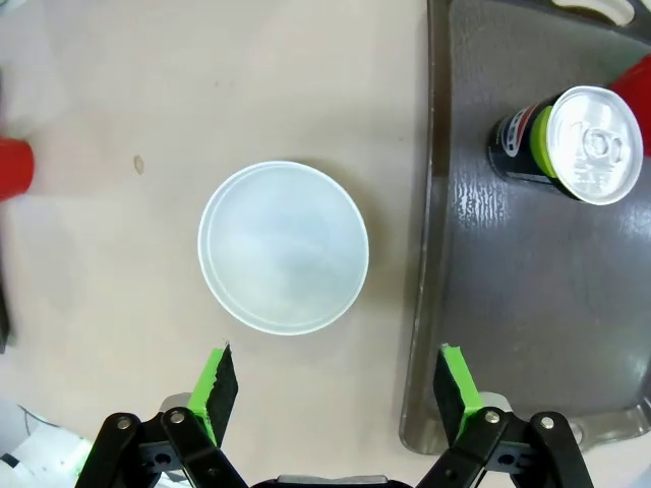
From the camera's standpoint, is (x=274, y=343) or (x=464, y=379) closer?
(x=464, y=379)

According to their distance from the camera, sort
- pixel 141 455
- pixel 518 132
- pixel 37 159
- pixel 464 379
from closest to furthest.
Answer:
pixel 141 455 → pixel 464 379 → pixel 518 132 → pixel 37 159

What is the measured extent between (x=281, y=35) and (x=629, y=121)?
0.776 feet

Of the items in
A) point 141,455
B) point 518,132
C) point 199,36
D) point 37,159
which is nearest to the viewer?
point 141,455

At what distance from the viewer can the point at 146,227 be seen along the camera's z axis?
11.68 inches

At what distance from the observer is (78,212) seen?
0.307m

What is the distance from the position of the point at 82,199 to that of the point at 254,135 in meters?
0.190

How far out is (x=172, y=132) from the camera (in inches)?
10.80

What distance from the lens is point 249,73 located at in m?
0.255

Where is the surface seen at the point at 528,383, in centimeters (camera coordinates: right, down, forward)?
(17.3, 11.3, 27.0)

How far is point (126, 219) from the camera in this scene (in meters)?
0.298

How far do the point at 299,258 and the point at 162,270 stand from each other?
0.127 metres

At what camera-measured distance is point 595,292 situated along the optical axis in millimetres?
243

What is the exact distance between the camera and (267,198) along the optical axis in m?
0.274

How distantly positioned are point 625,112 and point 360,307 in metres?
0.222

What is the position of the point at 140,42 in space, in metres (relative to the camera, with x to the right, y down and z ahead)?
(-0.164, -0.185, 0.261)

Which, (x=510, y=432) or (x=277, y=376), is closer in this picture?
(x=510, y=432)

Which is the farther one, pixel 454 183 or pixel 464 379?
pixel 454 183

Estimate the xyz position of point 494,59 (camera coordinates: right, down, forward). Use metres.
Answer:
(0.121, -0.137, 0.220)

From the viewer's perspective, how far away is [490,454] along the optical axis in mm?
81

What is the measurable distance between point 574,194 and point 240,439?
0.351 meters

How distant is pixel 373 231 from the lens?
0.267 m

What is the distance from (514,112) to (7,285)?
22.97 inches
